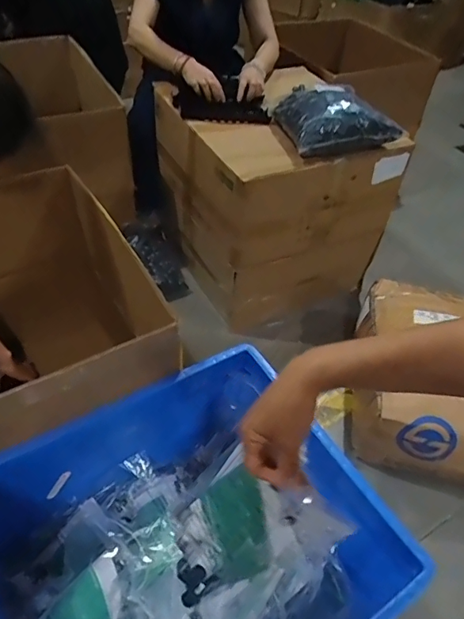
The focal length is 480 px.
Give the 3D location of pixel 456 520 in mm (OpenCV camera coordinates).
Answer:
(544, 512, 1158)

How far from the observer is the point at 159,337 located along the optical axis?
0.804m

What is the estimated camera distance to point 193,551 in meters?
0.659

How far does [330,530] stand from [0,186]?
3.085 ft

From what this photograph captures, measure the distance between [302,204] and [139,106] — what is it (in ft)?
2.191

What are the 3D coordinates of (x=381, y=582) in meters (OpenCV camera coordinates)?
(0.241, 0.441, 0.770)

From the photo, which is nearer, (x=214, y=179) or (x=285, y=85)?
(x=214, y=179)

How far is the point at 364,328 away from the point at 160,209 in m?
0.771

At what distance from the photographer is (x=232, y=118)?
133.0cm

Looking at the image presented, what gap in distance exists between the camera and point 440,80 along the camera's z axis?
2.187m

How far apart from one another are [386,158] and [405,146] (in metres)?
0.054

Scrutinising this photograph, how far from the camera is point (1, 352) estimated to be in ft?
3.627

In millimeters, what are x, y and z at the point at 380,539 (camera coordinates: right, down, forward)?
(234, 363, 753)

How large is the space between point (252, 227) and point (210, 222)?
173mm

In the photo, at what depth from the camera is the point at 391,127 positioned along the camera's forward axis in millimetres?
1146

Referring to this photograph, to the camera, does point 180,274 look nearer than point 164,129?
No

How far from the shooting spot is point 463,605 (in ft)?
3.152

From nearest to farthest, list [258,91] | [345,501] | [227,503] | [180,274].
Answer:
[227,503] < [345,501] < [258,91] < [180,274]

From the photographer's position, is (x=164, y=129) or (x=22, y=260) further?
(x=164, y=129)

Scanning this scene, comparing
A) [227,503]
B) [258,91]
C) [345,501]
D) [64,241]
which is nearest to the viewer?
[227,503]

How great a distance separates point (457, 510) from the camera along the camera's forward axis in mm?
1172

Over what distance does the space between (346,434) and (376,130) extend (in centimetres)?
75.2

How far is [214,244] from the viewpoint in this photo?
4.443 feet
